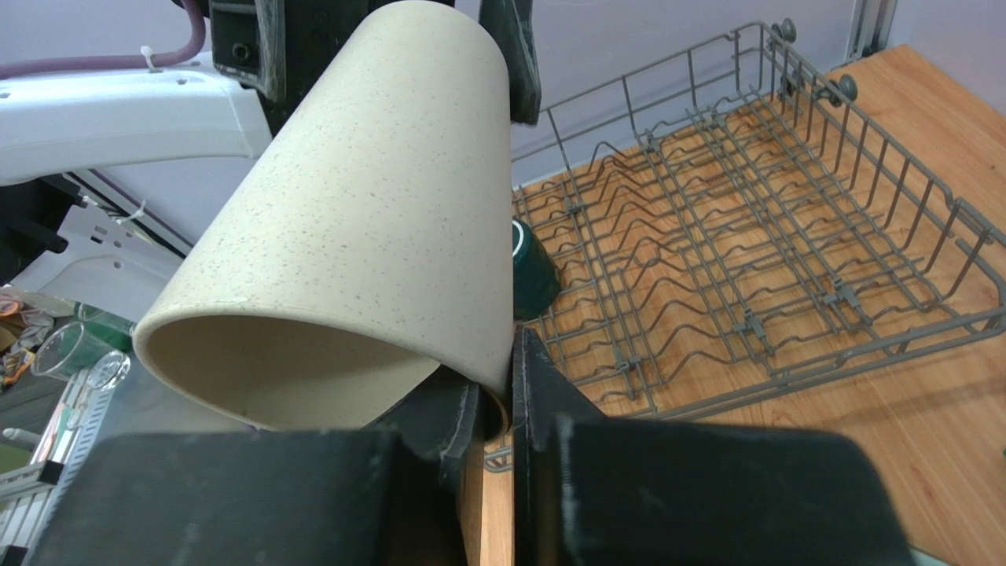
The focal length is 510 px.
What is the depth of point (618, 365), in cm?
51.2
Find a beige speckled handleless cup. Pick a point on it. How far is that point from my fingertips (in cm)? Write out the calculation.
Where the fingertips would meet: at (494, 339), depth ≈ 14.9 cm
Beige speckled handleless cup: at (340, 288), depth ≈ 9.1 cm
Forward = object depth - fingertip depth = 9.1 - 14.9 = -5.8 cm
Right of the fingertips ≈ -2.7 cm
Down from the fingertips ≈ -1.6 cm
Distance = √(forward² + right² + down²) = √((-5.8)² + (-2.7)² + (-1.6)²) = 6.6 cm
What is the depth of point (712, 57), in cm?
64.9
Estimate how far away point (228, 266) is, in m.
0.093
